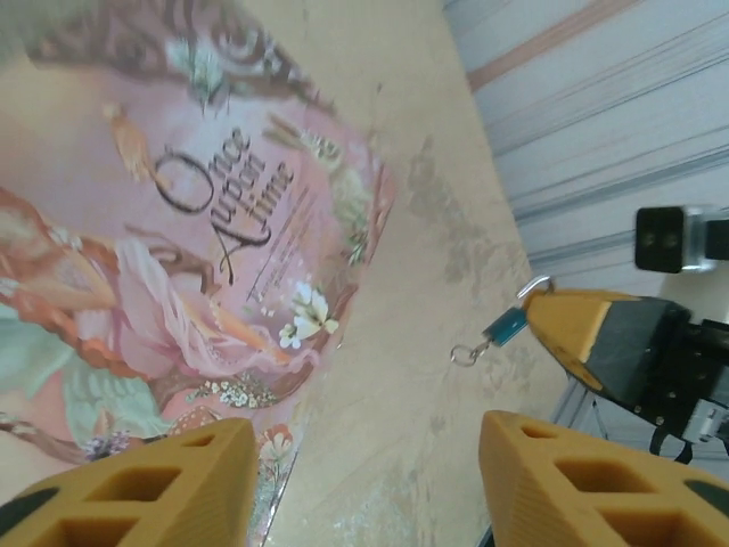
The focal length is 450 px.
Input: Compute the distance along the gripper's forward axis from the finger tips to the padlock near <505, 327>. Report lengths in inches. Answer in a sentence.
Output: The padlock near <505, 327> lies ahead of the gripper tips, along the gripper axis, by 5.9 inches.
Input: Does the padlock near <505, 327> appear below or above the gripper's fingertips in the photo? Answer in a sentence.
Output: In the photo, the padlock near <505, 327> is above the gripper's fingertips.
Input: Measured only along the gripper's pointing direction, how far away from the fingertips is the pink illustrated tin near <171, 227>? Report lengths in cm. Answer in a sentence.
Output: The axial distance from the jaws to the pink illustrated tin near <171, 227> is 10.5 centimeters.
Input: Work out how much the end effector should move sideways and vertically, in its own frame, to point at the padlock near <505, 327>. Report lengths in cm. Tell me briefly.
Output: It's 8.3 centimeters right and 7.2 centimeters down.
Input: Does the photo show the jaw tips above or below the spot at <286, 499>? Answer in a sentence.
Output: In the photo, the jaw tips are above the spot at <286, 499>.
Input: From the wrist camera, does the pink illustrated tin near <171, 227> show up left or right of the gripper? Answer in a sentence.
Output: The lateral correction needed for the pink illustrated tin near <171, 227> is to the left.
